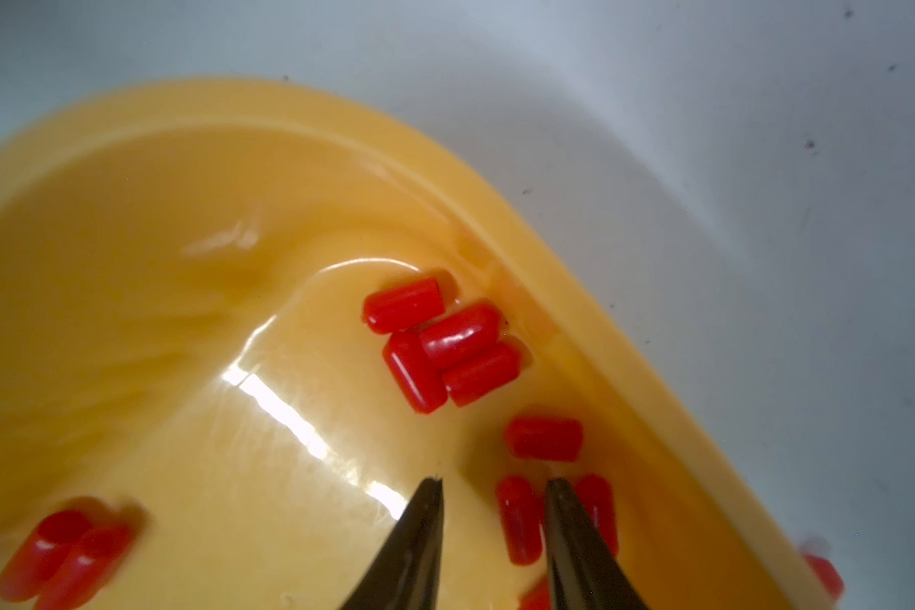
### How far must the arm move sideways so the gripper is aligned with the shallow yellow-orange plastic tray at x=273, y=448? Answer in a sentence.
The left/right gap between the gripper fingers and the shallow yellow-orange plastic tray measures 6.4 centimeters left.

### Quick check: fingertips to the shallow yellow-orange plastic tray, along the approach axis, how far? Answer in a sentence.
Only counting the approach direction, the shallow yellow-orange plastic tray is forward of the fingertip plane by 1.1 centimeters.

